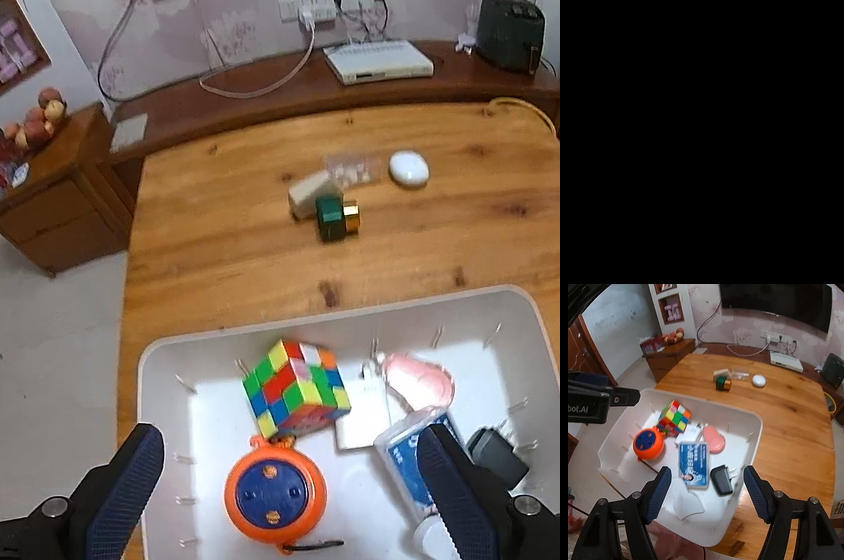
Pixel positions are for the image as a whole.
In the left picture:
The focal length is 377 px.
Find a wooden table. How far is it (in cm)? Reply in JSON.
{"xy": [408, 262], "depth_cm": 37.1}
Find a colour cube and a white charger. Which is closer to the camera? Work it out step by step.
Colour cube: at (295, 388), depth: about 25.9 cm
White charger: at (362, 428), depth: about 28.6 cm
Compare the depths: 25.9 < 28.6
Closer to the camera: colour cube
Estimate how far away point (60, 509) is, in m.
0.068
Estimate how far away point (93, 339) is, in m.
1.191
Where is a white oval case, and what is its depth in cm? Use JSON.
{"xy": [408, 168], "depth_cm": 39.9}
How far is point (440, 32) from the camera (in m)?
1.055
